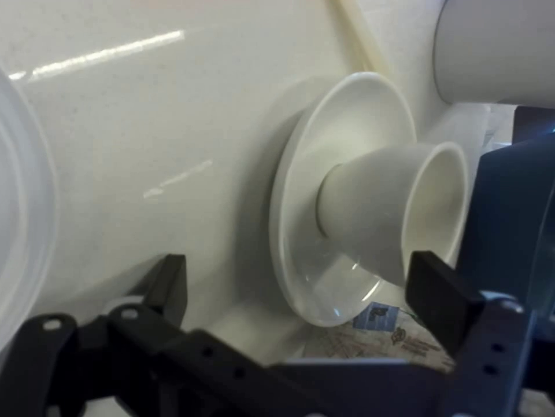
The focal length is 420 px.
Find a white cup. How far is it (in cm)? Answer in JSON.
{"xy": [391, 204], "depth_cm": 16.6}
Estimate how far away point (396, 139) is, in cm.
22.5
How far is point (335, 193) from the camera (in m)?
0.19
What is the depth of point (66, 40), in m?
0.12
